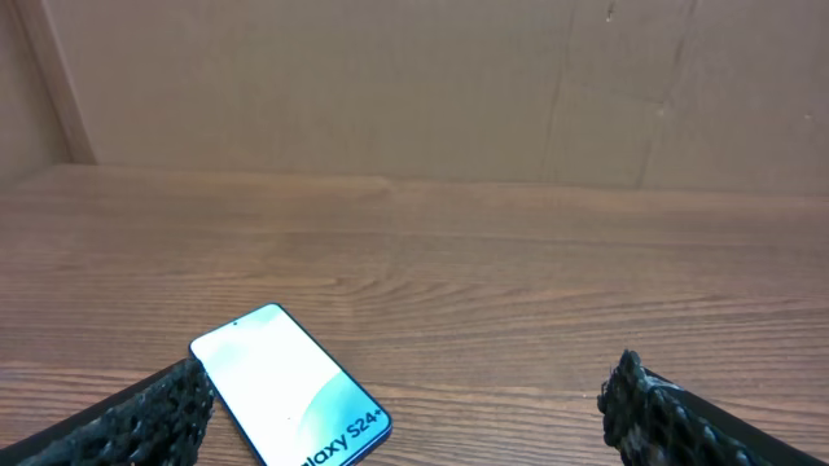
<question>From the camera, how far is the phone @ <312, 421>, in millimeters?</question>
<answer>260</answer>
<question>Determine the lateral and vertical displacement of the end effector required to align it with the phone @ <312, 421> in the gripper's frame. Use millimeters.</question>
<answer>left by 63, then down by 147</answer>
